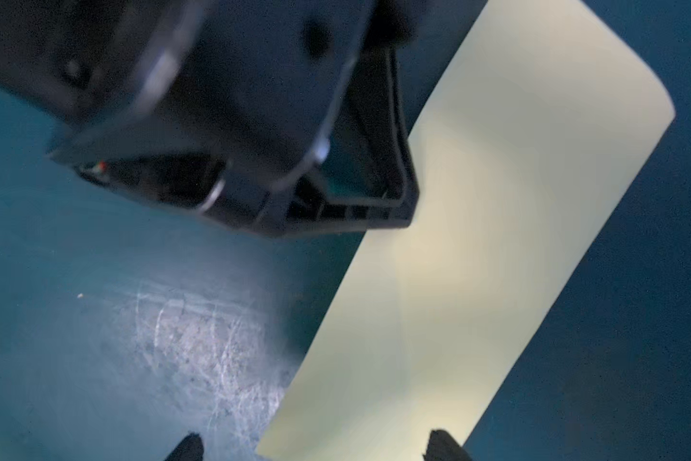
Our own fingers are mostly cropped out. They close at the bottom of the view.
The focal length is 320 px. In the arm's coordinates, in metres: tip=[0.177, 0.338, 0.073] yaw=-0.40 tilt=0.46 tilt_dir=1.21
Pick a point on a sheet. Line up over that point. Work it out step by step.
Sheet: at (466, 279)
Where the gripper would land: (304, 377)
Offset right in the picture ~ 0.077 m
Offset up in the picture ~ 0.046 m
Picture right, in the arm's axes = (cos(yaw), sin(yaw)) = (cos(-0.40), sin(-0.40)) = (0.921, -0.389)
Picture up, in the arm's axes = (-sin(yaw), cos(yaw)) = (0.389, 0.921)
Move = offset right * picture right + offset up * picture up = 0.077 * (0.921, -0.389) + 0.046 * (0.389, 0.921) = (0.089, 0.012) m
New position = tip + move = (0.177, 0.338) + (0.089, 0.012) = (0.266, 0.350) m
Distance to move = sqrt(0.089**2 + 0.012**2) = 0.090 m
Already lined up (within 0.02 m)? 0.090 >= 0.02, so no
